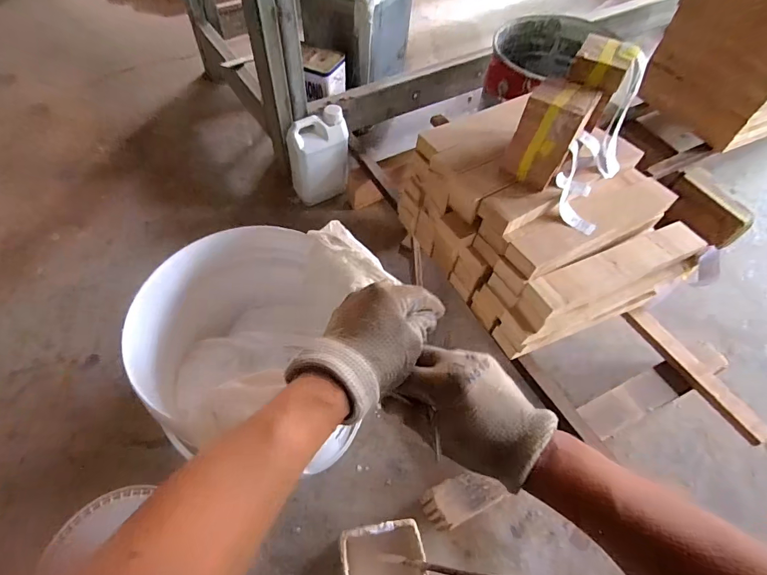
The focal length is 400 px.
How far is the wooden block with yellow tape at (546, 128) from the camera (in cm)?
61.2
